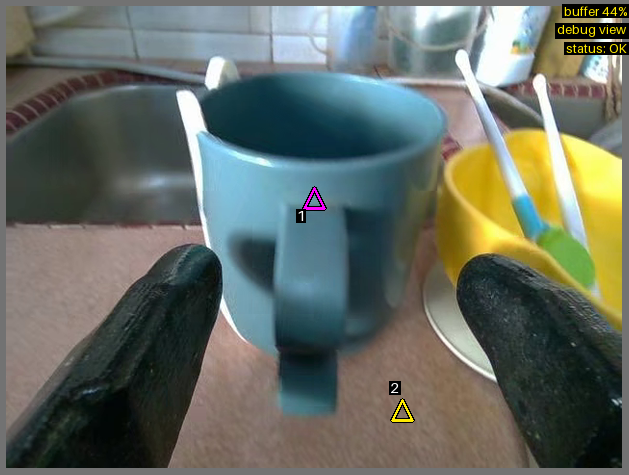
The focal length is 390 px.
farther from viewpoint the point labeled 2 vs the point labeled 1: The point labeled 2
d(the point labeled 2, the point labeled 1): 95 mm
